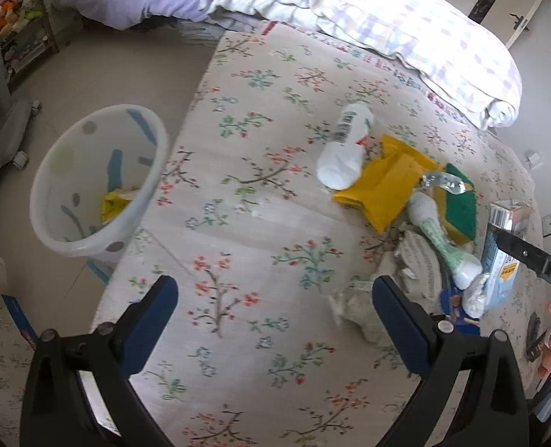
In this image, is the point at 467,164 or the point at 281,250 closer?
the point at 281,250

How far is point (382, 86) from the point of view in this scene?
0.285m

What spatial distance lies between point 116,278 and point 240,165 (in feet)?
0.469

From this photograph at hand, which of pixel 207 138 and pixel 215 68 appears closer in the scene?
pixel 207 138

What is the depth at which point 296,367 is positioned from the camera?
15.1 centimetres

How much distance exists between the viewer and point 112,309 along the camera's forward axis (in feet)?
0.471

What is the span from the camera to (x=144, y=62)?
2.097ft

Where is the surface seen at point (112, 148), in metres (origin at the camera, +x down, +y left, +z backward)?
(-0.103, 0.229, -0.260)

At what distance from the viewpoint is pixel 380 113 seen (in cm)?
26.2

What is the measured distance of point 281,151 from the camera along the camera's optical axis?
21.0 centimetres

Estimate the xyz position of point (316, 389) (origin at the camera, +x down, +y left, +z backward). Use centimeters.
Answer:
(12.9, -3.2, -14.7)

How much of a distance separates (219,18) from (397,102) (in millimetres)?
445

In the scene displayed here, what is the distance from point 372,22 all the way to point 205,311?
452 mm

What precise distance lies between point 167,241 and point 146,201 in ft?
0.135

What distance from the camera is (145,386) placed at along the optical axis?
12.2 cm

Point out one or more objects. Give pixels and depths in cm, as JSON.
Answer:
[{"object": "pale plastic bin", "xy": [93, 179], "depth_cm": 26.6}]

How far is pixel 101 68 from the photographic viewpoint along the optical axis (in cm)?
60.3

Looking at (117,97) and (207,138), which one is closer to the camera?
(207,138)
